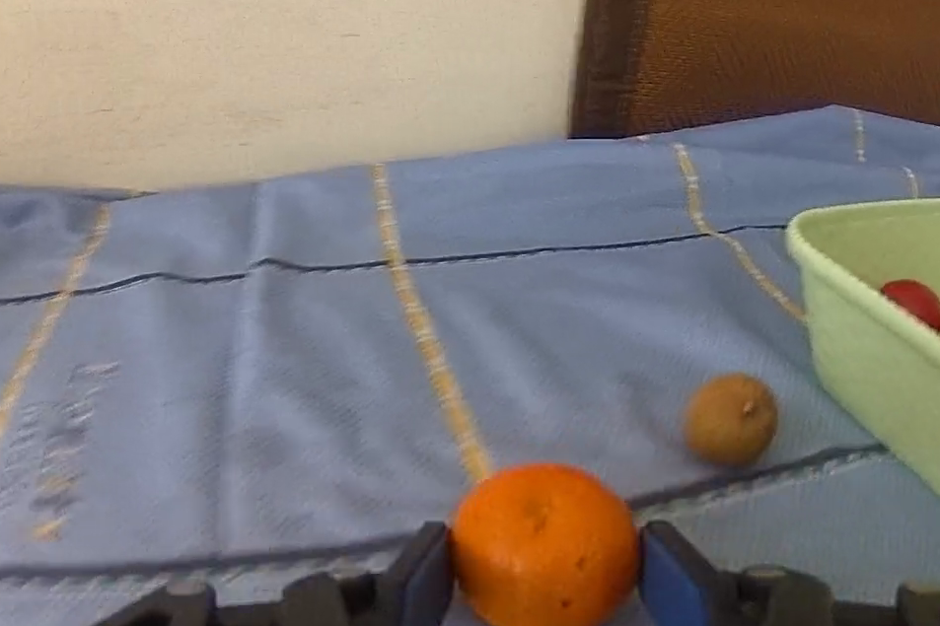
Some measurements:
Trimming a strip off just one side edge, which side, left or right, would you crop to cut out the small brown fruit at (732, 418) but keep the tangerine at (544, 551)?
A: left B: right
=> B
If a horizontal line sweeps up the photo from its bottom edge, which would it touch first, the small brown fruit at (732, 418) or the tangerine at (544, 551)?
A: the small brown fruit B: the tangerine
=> B
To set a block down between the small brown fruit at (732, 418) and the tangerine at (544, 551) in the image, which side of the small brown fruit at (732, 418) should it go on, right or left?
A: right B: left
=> B
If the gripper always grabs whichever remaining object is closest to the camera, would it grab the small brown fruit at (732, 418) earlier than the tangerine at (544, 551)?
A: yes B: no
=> B
